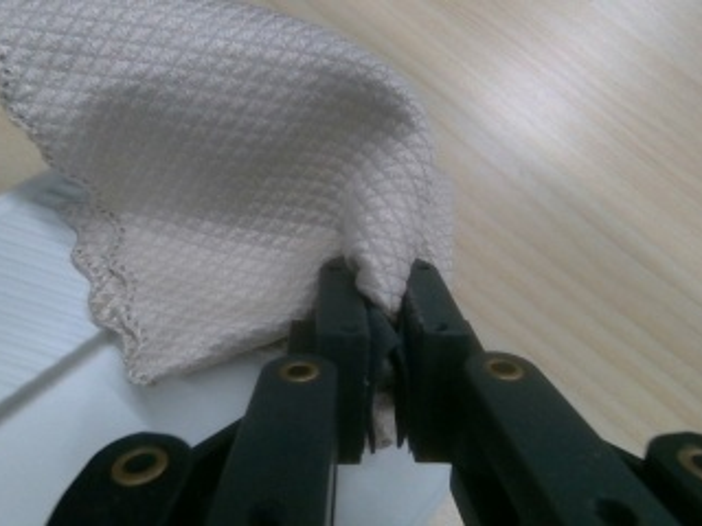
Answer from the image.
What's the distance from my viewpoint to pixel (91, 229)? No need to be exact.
9cm
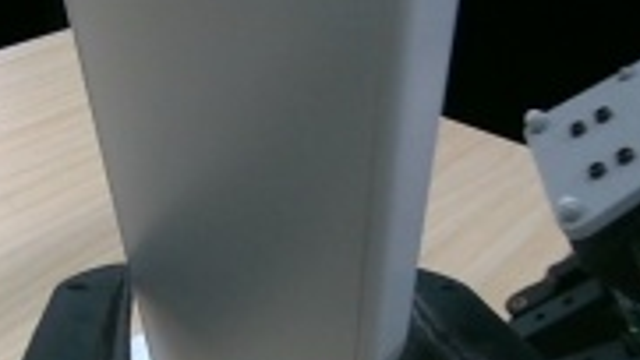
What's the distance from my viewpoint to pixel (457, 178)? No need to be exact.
49cm
